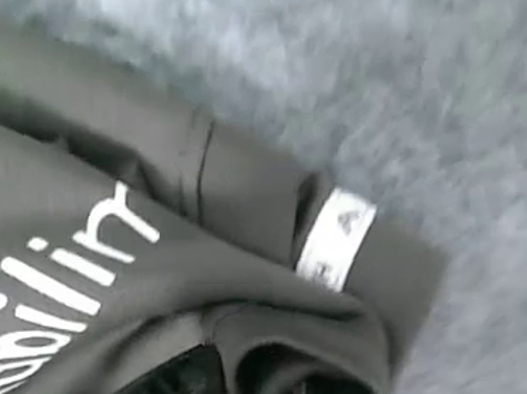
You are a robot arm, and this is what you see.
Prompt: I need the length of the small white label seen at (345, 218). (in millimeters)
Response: approx. 21 mm

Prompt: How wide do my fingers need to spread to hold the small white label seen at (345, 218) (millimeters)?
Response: approx. 11 mm

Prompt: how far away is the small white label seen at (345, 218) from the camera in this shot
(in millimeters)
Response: approx. 135 mm

